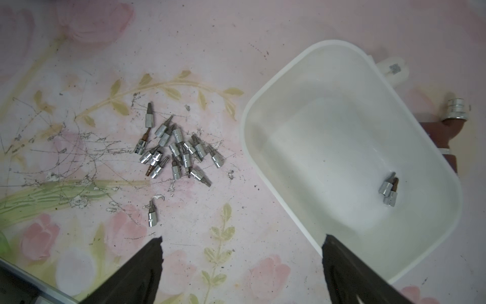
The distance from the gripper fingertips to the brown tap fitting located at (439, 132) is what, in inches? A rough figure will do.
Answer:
12 inches from the fingertips.
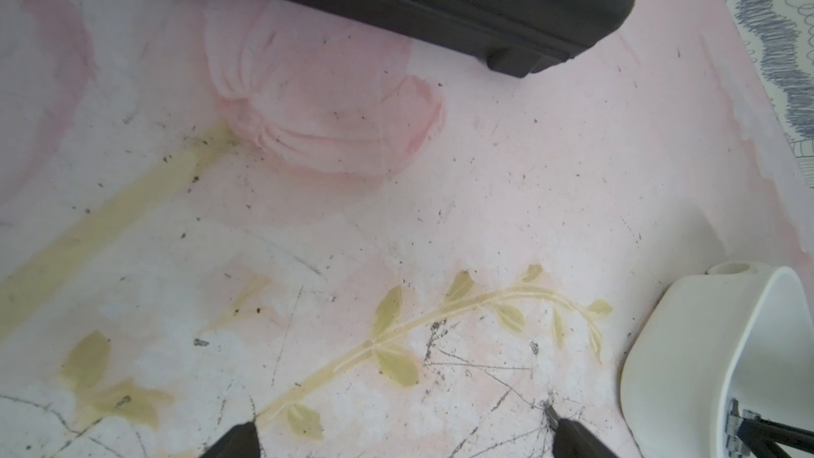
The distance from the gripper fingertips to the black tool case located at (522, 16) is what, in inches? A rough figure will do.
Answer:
6 inches from the fingertips.
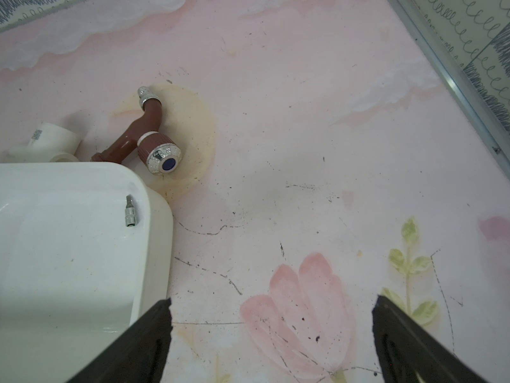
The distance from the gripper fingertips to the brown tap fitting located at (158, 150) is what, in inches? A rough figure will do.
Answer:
7 inches from the fingertips.
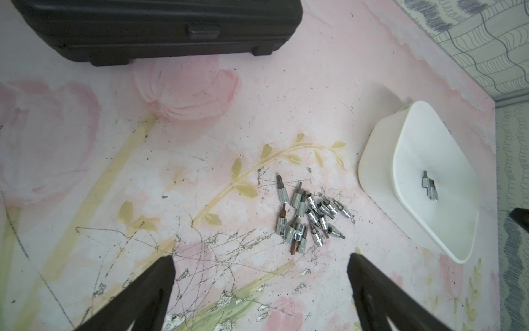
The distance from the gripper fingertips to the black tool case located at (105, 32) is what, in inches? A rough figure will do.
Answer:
7 inches from the fingertips.
